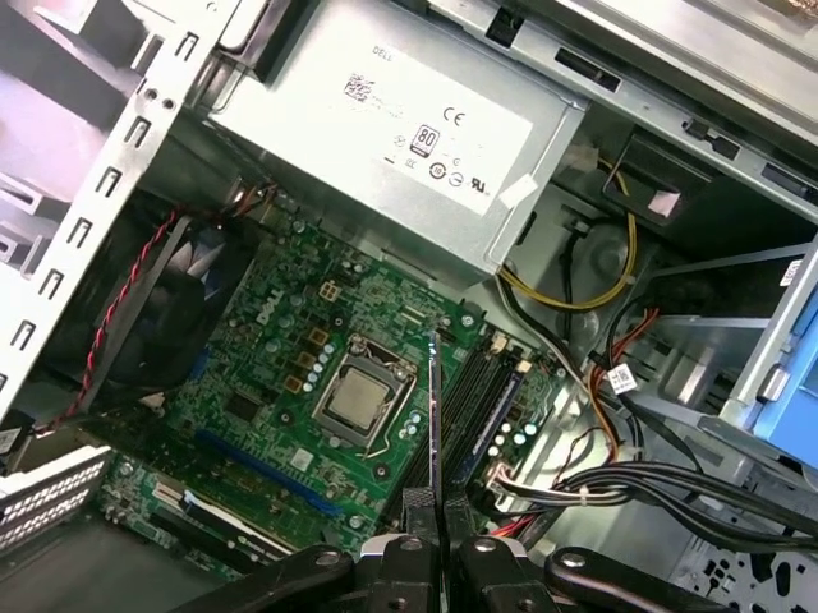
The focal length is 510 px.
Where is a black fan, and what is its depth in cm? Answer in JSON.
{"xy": [160, 328], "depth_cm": 23.6}
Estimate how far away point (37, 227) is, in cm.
34.5
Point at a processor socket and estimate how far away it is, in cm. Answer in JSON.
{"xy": [371, 386], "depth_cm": 33.9}
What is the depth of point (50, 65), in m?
0.307
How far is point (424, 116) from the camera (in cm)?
20.5
